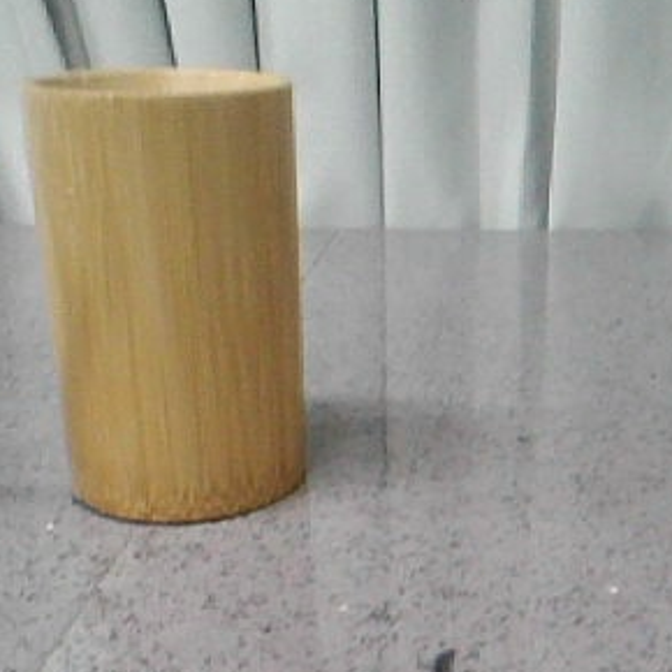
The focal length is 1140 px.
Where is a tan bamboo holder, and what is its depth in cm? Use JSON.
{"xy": [165, 172], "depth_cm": 32.1}
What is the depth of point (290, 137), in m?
0.350
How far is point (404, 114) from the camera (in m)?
0.729
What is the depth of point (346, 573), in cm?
33.7
